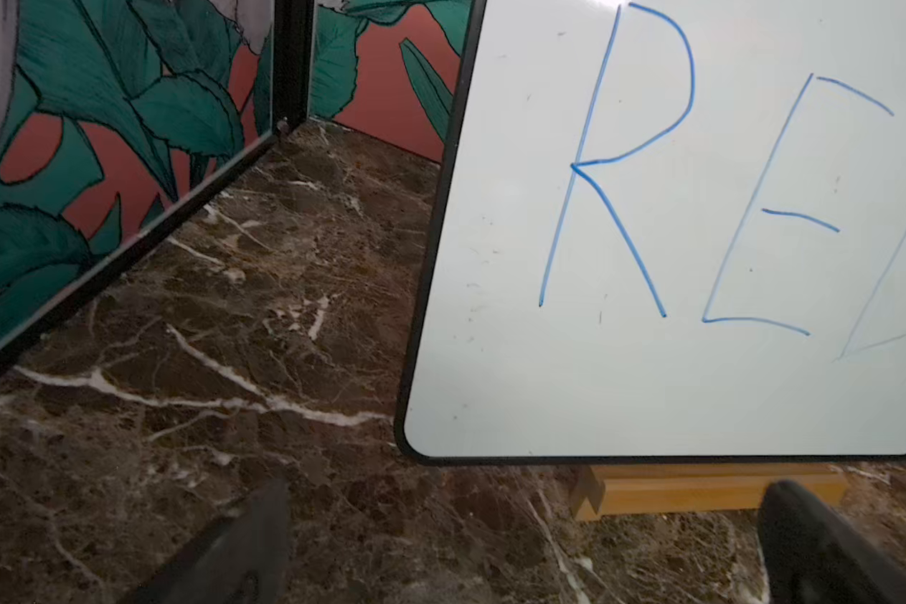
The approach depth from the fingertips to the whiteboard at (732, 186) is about 17.6 centimeters.
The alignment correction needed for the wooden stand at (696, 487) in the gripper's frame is 10.9 centimeters to the right and 17.1 centimeters down.
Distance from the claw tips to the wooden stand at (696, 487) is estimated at 24.0 centimeters.
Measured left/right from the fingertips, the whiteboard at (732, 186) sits 11.5 centimeters to the right.
